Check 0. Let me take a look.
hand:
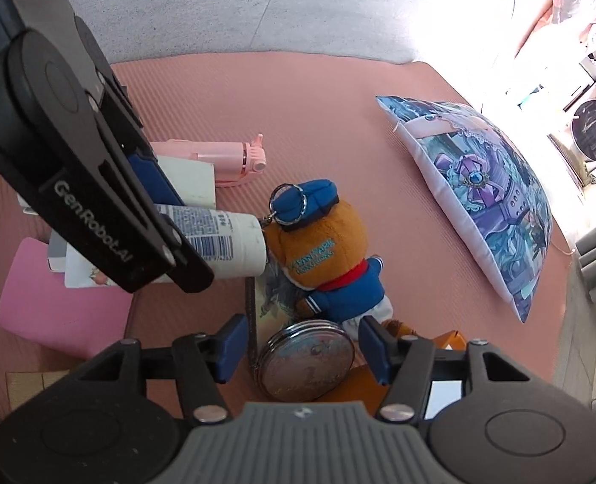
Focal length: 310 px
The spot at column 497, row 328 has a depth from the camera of 36.3 cm.
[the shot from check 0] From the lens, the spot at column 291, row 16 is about 43.3 cm away.
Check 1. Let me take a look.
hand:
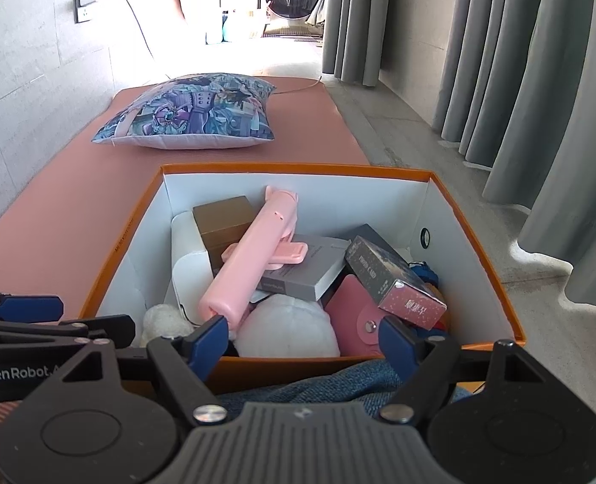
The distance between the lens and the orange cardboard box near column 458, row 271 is 26.1 cm.
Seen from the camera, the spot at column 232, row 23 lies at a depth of 213.3 cm.
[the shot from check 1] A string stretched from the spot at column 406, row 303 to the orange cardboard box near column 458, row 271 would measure 9.0 cm.
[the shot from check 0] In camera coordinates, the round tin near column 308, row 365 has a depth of 20.1 cm.
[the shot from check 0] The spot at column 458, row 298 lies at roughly 35.4 cm from the camera.
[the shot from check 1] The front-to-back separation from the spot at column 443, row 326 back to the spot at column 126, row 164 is 30.0 cm.
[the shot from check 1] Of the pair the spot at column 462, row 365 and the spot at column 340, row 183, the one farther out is the spot at column 340, row 183.
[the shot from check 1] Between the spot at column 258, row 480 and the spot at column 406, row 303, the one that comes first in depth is the spot at column 258, row 480.
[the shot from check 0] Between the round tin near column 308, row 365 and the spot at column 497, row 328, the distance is 31.4 cm.
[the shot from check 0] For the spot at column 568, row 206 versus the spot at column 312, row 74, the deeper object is the spot at column 568, row 206.
